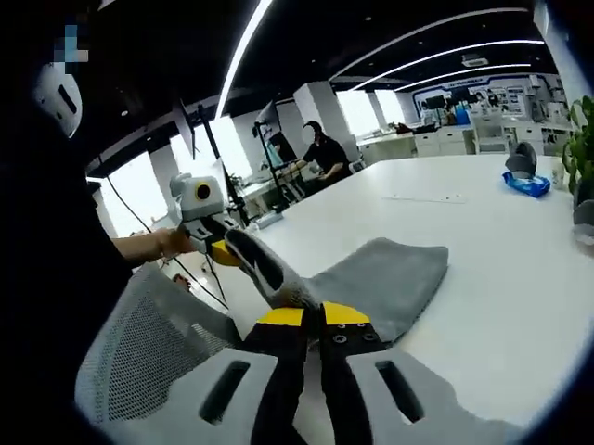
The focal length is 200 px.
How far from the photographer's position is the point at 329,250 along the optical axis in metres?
0.46

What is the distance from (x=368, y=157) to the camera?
328.9cm

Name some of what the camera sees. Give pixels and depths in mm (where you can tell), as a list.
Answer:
- towel (390, 278): 275 mm
- table (501, 306)

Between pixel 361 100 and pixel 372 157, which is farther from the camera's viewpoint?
pixel 361 100

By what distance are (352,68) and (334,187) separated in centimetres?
467.5

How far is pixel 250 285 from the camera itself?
0.43 metres

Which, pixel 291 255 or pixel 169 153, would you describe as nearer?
pixel 291 255

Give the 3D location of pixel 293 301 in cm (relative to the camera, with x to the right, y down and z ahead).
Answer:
(-0.8, 4.8, 10.2)

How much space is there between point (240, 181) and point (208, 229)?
11.270 ft

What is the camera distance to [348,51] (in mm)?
2916

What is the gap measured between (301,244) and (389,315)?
0.36m

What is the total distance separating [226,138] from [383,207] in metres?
4.71

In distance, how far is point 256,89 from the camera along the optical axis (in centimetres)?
365.5

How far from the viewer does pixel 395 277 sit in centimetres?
27.1

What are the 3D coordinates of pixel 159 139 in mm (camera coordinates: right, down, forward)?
(-3491, -1780, 3352)

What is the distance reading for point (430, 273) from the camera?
0.805 feet

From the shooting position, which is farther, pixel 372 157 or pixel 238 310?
pixel 372 157

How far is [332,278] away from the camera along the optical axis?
32.8cm
